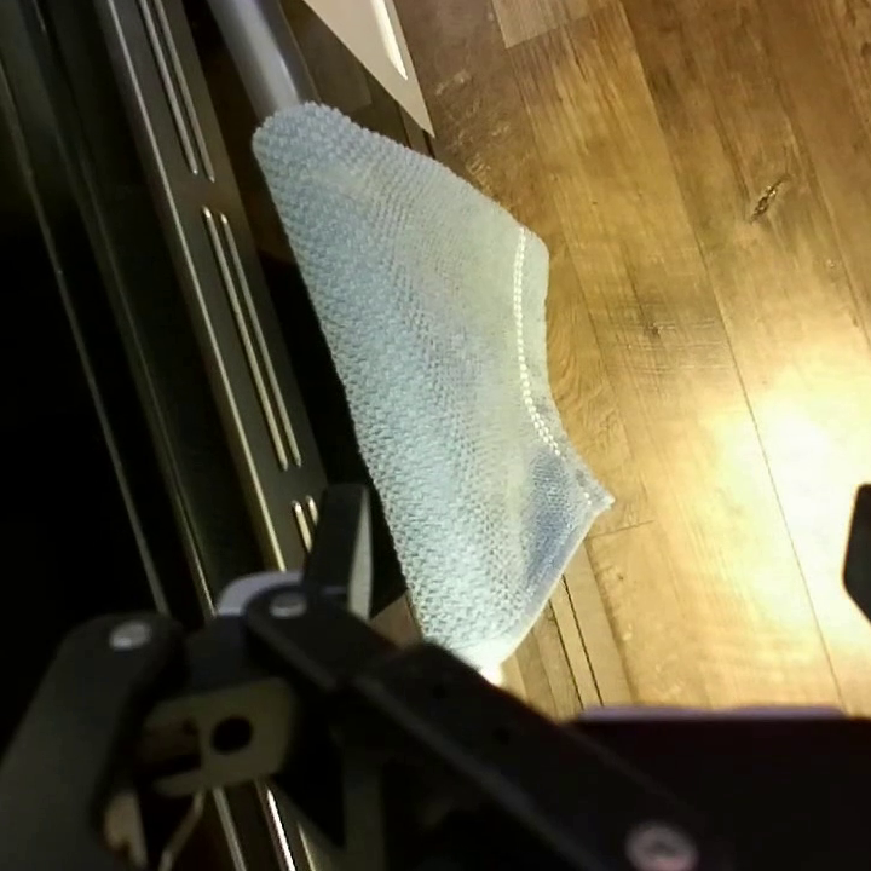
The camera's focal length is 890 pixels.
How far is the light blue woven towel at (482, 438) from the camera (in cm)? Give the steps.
True size ≈ 20.7 cm
Edges: (377, 134), (542, 608)
Size in pixels = √((542 − 377)² + (608 − 134)²) = 502 px
Distance = focal length × true size ÷ size in pixels = 890 × 20.7 ÷ 502 = 36.7 cm
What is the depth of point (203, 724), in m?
0.113
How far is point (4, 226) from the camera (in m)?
0.288
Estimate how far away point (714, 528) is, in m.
1.101
